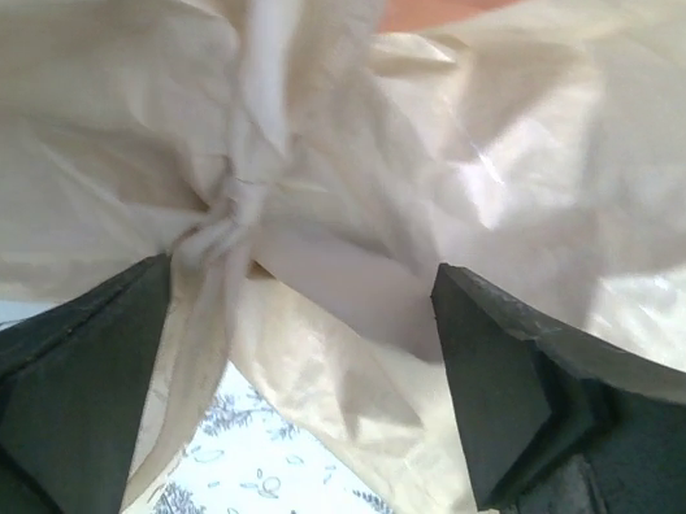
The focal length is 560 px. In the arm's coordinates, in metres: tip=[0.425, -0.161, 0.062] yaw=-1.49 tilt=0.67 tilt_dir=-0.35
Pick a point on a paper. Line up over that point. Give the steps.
Paper: at (70, 95)
Where the gripper would land: (305, 278)
Gap right in the picture ≈ -0.056 m
Gap up in the picture ≈ 0.047 m
Picture right, in the arm's axes = (cos(yaw), sin(yaw)) = (cos(-1.49), sin(-1.49)) = (0.081, -0.997)
Picture up, in the arm's axes = (-sin(yaw), cos(yaw)) = (0.997, 0.081)
Move = gap right * picture right + gap up * picture up = -0.056 * (0.081, -0.997) + 0.047 * (0.997, 0.081) = (0.042, 0.060) m
Goal = tip + move = (0.425, -0.161) + (0.042, 0.060) = (0.467, -0.101) m
Length of the move = sqrt(0.042^2 + 0.060^2) = 0.073 m
Already lined up (within 0.02 m)? 0.073 >= 0.02, so no
